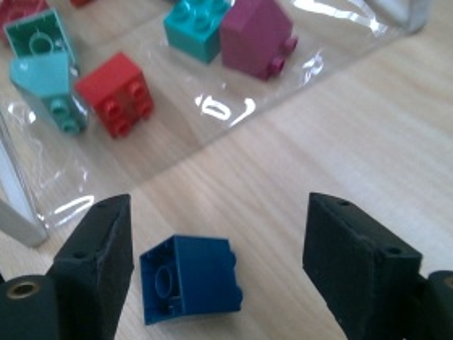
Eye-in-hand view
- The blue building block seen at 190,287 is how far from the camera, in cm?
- 13.5 centimeters from the camera.
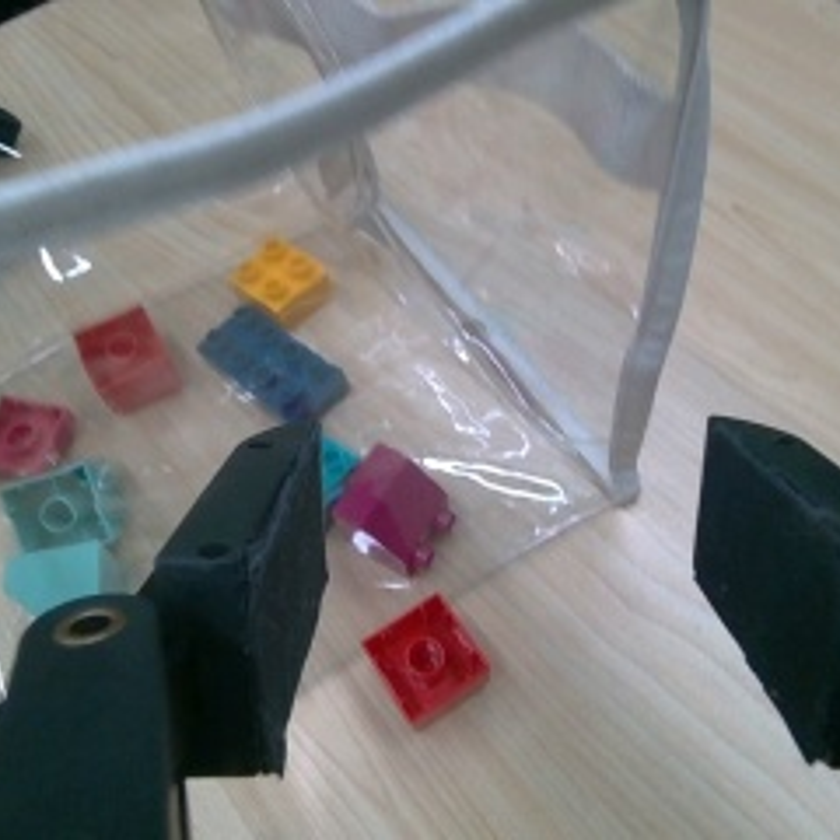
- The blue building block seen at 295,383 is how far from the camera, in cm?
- 31.8 centimeters from the camera.
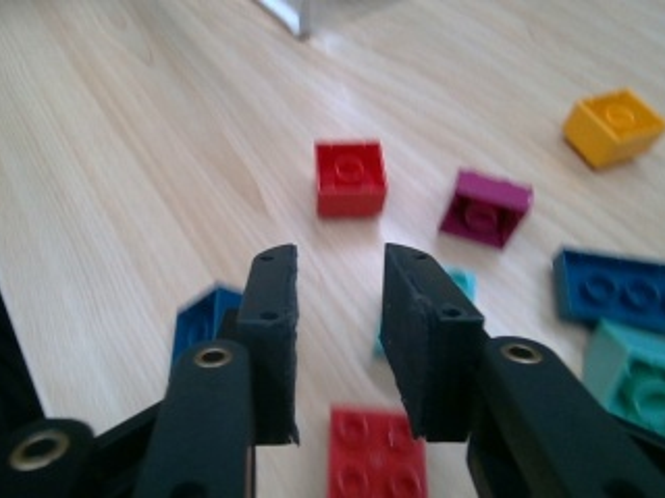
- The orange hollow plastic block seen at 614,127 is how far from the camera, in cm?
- 22.8 centimeters from the camera.
